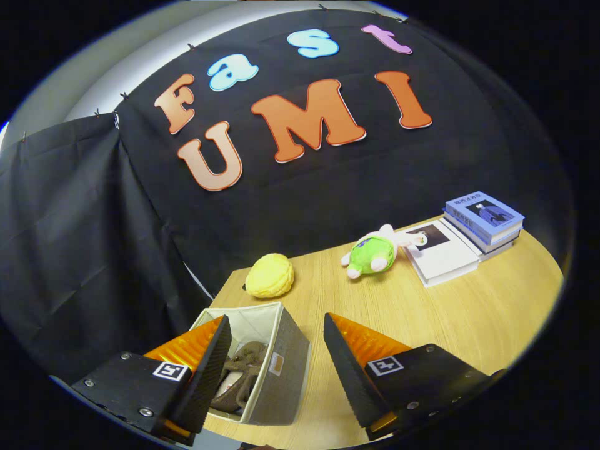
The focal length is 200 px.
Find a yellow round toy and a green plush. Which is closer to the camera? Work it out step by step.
Yellow round toy: at (269, 275), depth ≈ 57.5 cm
Green plush: at (372, 253), depth ≈ 44.8 cm
Depths: 44.8 < 57.5
Closer to the camera: green plush
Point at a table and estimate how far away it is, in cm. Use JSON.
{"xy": [432, 312], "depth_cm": 29.3}
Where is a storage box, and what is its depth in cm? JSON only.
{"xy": [269, 369], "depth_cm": 20.9}
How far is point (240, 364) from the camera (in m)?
0.309
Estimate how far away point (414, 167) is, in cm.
59.4
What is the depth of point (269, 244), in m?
0.915
